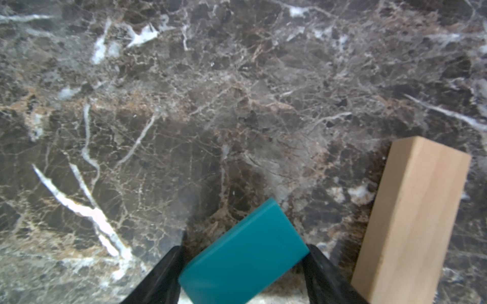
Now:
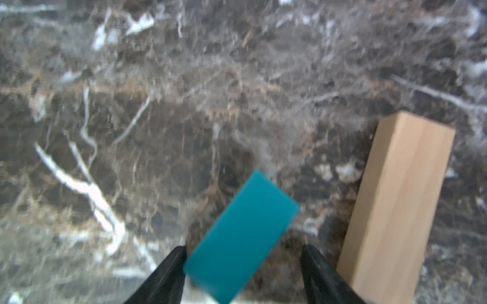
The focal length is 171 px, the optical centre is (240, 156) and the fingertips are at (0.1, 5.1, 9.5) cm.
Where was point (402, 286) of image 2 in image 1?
out of view
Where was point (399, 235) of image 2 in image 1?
[414, 263]
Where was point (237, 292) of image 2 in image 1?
out of view
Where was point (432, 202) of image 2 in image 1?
[447, 230]
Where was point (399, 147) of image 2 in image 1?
[415, 173]
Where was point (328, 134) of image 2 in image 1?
[341, 155]
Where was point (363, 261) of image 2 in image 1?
[378, 289]
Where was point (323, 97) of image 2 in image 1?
[335, 115]
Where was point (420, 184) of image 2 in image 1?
[436, 211]
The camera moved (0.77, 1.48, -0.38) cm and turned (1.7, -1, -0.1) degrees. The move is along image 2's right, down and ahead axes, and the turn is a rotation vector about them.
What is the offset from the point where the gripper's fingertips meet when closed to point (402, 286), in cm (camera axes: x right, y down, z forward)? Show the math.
Match in image 1: out of view, so can't triangulate
Estimated depth ≈ 8.3 cm
Right of the camera ≈ 7.8 cm
Down from the camera ≈ 5.9 cm
From the fingertips = (right, down, depth) − fingertips = (7.8, 5.9, 8.3) − (0.1, 5.1, 9.5) = (7.7, 0.8, -1.2) cm
Is that point where the fingertips would close? no
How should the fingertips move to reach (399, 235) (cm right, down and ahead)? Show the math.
Match in image 1: (414, 263)
Lens distortion: small
Without the rotation = (414, 263) rotated by (-1.7, 1, 0.1) degrees = (424, 273)
Shift in y = 273 − 235 = 38 px
Pixels from centre = 273 − 156 = 117 px
Depth = (focal length × move down − pixels from centre × move ahead) ÷ shift = (171 × 1.48 − 117 × (-0.38)) ÷ 38 = (253.08 − (-44.46)) ÷ 38 = 297.54 ÷ 38 = 7.8 cm
Right of the camera ≈ 7.3 cm
Down from the camera ≈ 3.4 cm
From the fingertips = (right, down, depth) − fingertips = (7.3, 3.4, 7.8) − (0.1, 5.1, 9.5) = (7.2, -1.7, -1.7) cm
Is that point where the fingertips would close? no
